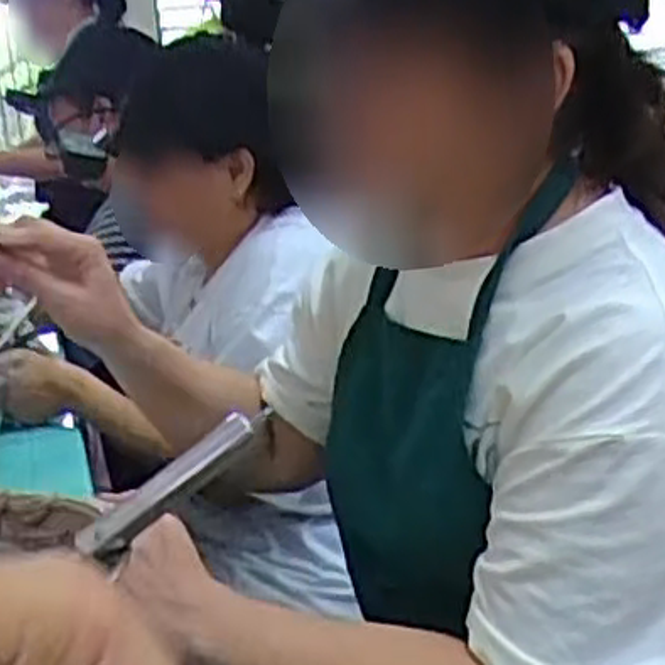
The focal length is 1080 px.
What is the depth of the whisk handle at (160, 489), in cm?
54.9
